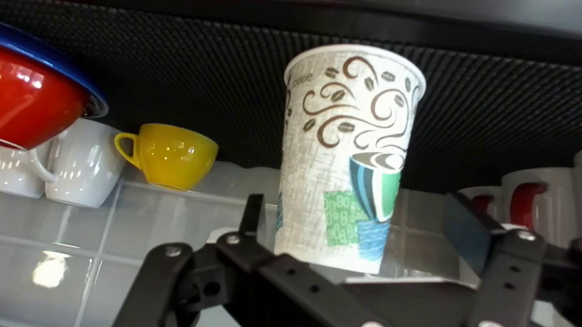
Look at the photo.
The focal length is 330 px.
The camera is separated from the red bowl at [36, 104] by 0.237 m.
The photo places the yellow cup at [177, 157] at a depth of 0.383 m.
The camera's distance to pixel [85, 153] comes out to 0.414 m.
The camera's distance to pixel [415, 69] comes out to 0.180 m.
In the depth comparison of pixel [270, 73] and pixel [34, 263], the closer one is pixel [270, 73].
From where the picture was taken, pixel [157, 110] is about 0.324 m away.
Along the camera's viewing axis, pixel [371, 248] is 0.167 m out.
